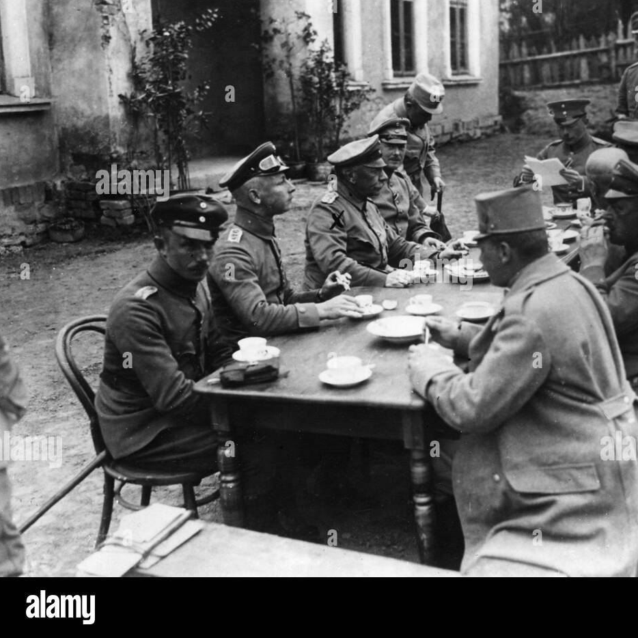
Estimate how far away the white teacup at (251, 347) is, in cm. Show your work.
Endpoints: (235, 353), (265, 353)
Physical span ~ 11.7 cm
Span in the image = 265 - 235 = 30 px
Focal length ~ 840 px
Distance from the camera = focal length * physical span / span in the image = 840 * 11.7 / 30 = 327.6 cm
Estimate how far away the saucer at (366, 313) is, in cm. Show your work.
Endpoints: (353, 317), (383, 309)
Physical span ~ 14.7 cm
Span in the image = sqrt((383 - 353)**2 + (317 - 309)**2) = 31 px
Distance from the camera = focal length * physical span / span in the image = 840 * 14.7 / 31 = 398.3 cm
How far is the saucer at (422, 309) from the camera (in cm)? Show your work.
Endpoints: (405, 310), (443, 308)
Physical span ~ 17.6 cm
Span in the image = sqrt((443 - 405)**2 + (310 - 308)**2) = 38 px
Distance from the camera = focal length * physical span / span in the image = 840 * 17.6 / 38 = 389.1 cm
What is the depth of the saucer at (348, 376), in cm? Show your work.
Endpoints: (319, 380), (372, 374)
Physical span ~ 19.2 cm
Span in the image = sqrt((372 - 319)**2 + (380 - 374)**2) = 53 px
Distance from the camera = focal length * physical span / span in the image = 840 * 19.2 / 53 = 304.3 cm
